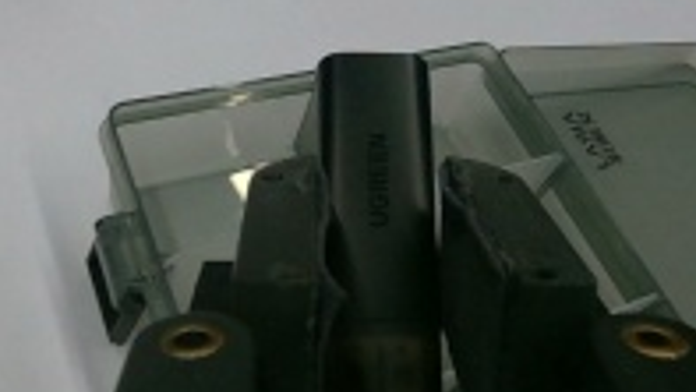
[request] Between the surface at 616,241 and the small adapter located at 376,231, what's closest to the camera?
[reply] the small adapter located at 376,231
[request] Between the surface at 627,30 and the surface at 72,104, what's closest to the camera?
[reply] the surface at 72,104
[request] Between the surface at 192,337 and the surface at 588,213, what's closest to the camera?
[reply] the surface at 192,337
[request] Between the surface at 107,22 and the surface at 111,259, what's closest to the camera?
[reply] the surface at 111,259
